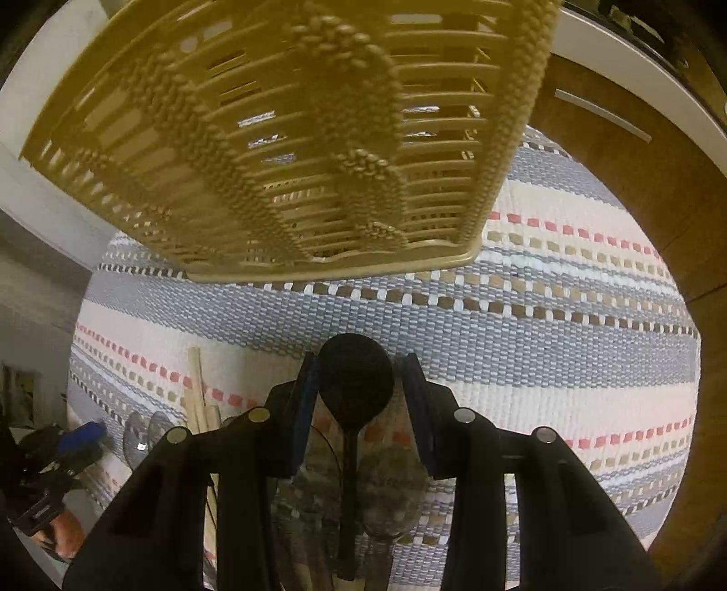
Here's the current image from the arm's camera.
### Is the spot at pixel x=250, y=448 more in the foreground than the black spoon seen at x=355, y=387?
yes

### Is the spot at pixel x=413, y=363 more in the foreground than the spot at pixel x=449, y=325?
yes

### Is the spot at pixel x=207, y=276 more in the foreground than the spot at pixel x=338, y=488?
no

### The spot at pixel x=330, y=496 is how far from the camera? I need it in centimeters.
13.2

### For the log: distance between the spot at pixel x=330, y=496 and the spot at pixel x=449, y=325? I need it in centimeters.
12.2

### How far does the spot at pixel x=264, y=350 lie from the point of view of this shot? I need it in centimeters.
16.3

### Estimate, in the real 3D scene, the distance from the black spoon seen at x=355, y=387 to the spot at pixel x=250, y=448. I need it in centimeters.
6.8

